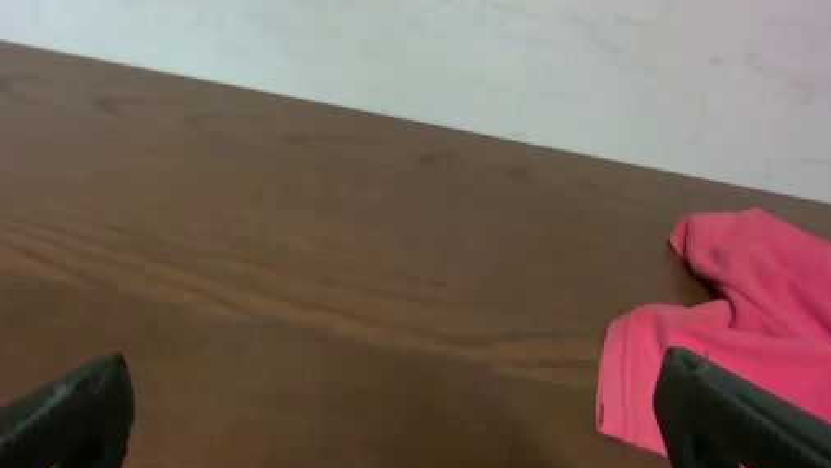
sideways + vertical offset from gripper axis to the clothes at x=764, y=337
It's 9.8 in right and 6.2 in down.
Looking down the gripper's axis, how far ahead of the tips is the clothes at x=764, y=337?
About 8.3 in.
